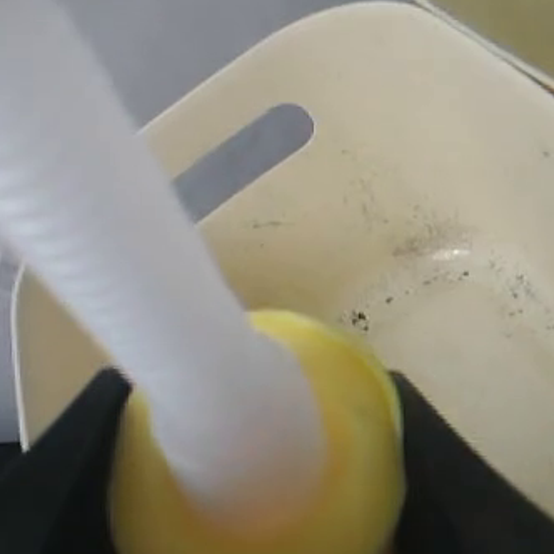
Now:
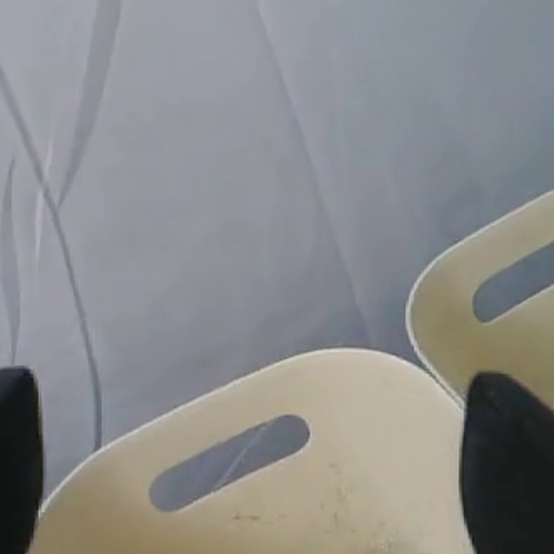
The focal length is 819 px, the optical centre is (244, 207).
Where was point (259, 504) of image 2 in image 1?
[277, 209]
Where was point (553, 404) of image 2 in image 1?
out of view
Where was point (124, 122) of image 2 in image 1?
out of view
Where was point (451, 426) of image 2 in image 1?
[450, 57]
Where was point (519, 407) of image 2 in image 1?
on the gripper
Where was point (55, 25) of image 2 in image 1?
out of view
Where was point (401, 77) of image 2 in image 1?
out of view
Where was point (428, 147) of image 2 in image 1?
out of view
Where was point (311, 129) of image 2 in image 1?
out of view
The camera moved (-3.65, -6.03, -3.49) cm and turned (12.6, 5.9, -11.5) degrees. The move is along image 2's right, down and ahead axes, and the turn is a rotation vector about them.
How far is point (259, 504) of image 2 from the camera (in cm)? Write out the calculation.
Match in image 1: (277, 209)
Lens distortion: small
Without the rotation = (277, 209) rotated by (-12.6, -5.9, 11.5) degrees = (173, 389)
Shift in y = 389 - 504 = -115 px
Pixels from centre = 389 - 207 = 182 px
Depth = (focal length * move down - pixels from centre * move ahead) / shift = (819 * (-6.03) - 182 * (-3.49)) / (-115) = (-4938.57 - (-635.18)) / (-115) = -4303.39 / (-115) = 37.4 cm
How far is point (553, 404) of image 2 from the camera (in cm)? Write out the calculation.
Match in image 1: out of view, so can't triangulate
Depth ~ 44.4 cm
